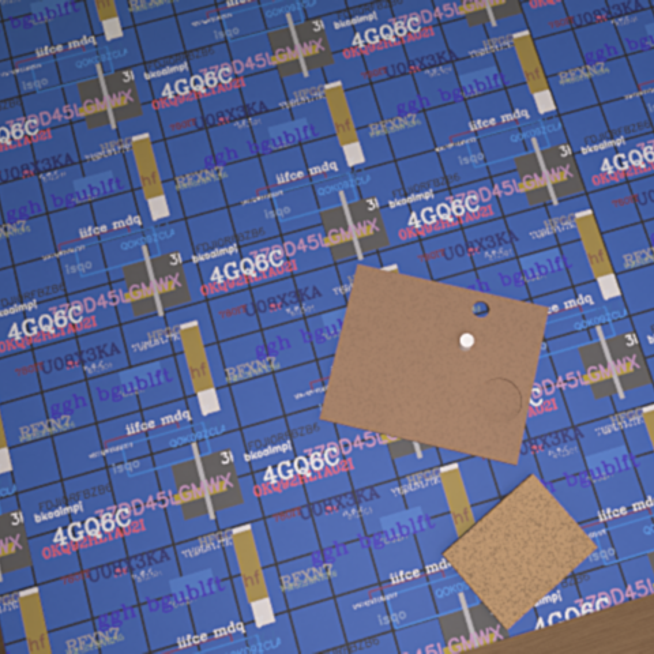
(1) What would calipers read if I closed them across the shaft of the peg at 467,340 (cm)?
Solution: 1.4
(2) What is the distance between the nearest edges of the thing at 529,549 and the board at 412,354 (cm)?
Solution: 1.6
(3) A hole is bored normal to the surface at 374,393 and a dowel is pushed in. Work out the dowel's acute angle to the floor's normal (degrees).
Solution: 0
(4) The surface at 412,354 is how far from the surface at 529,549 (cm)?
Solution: 23.8
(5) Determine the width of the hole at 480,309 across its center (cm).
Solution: 1.9
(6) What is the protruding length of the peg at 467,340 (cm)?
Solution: 2.5
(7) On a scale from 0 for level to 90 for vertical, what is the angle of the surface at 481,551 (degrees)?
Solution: 0
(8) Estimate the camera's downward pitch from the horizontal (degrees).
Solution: 78
